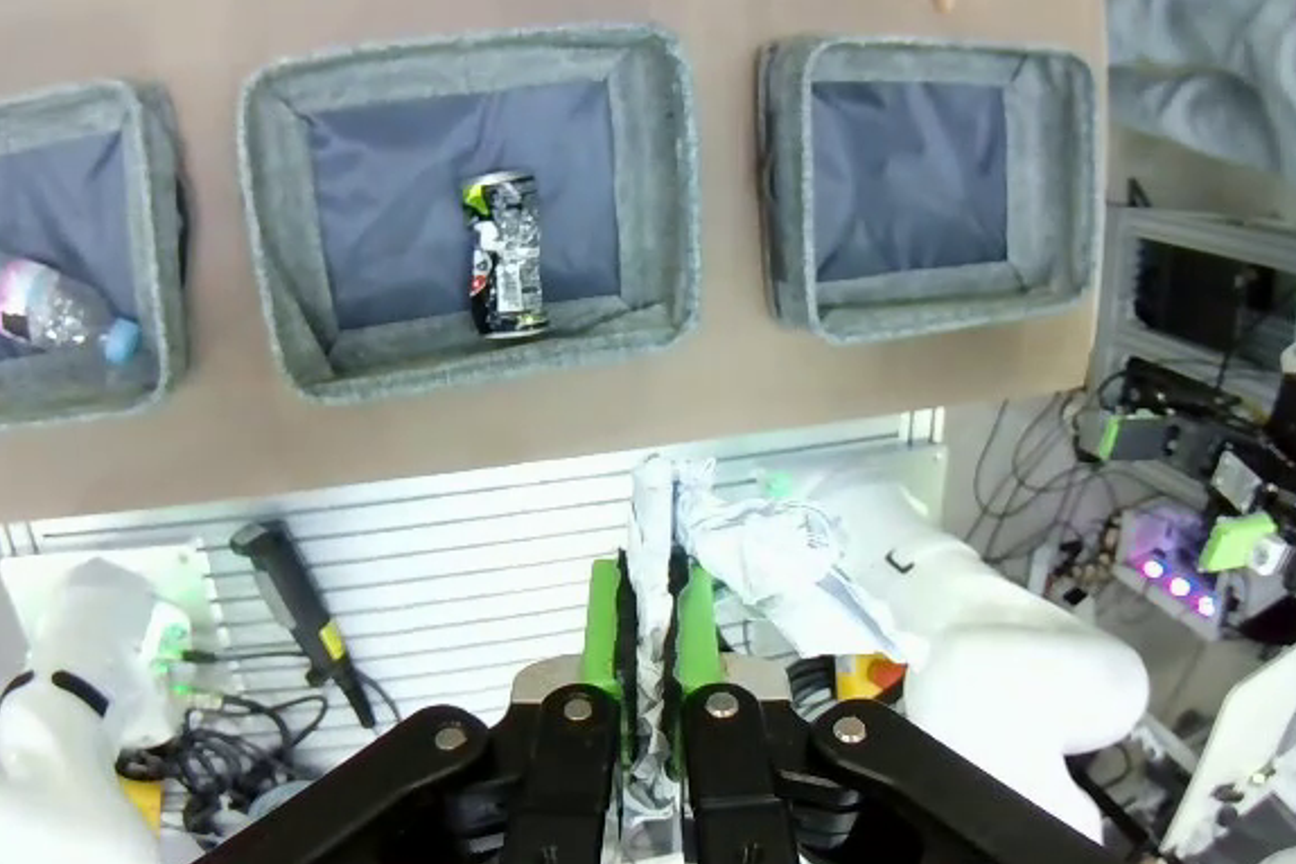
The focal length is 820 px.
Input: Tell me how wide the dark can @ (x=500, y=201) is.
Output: 0.046 m
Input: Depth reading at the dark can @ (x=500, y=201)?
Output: 0.530 m
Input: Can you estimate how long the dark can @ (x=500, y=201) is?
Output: 0.110 m
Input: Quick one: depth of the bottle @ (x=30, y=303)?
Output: 0.472 m
